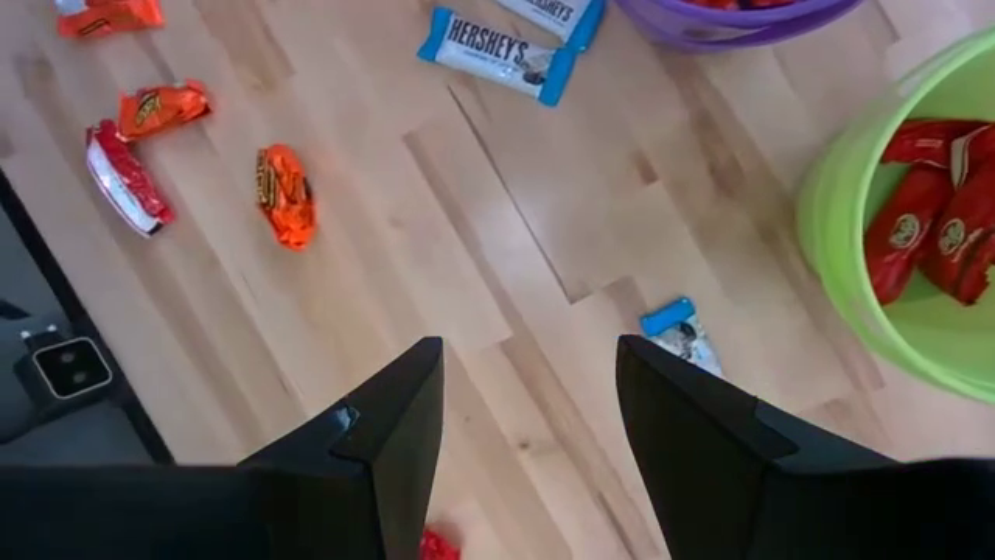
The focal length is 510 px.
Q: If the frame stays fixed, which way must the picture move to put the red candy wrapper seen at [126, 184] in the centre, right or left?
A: right
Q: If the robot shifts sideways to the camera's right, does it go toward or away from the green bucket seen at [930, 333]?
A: toward
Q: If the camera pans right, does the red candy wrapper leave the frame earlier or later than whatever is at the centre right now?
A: earlier
